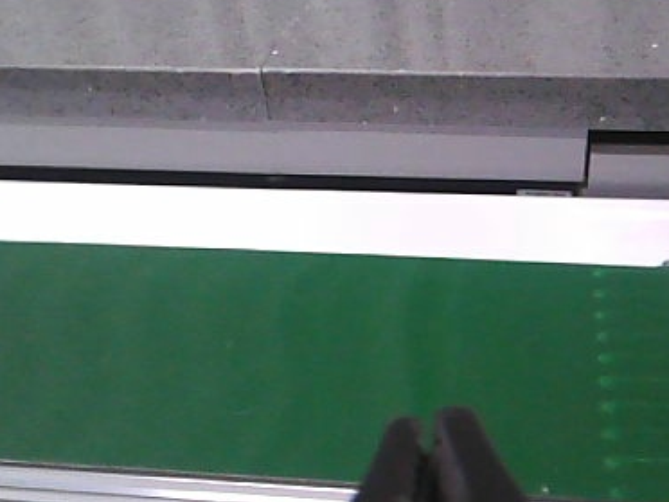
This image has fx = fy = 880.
What's the as-the-crow-flies distance from pixel (x=459, y=337) to pixel (x=570, y=18) (m)?

0.340 m.

What's the as-the-crow-flies distance from pixel (x=44, y=321) to pixel (x=574, y=358) (m)?

0.251 m.

What's the as-the-crow-flies distance from pixel (x=585, y=411) to pixel (x=553, y=71) (m)?

0.284 m.

Let me know the depth of pixel (x=570, y=18). In m, please.

0.640 m.

How far is pixel (x=459, y=337) from where the picture was taken (m)?

0.401 m.

Which is closer: pixel (x=553, y=71), pixel (x=90, y=465)?

Pixel (x=90, y=465).

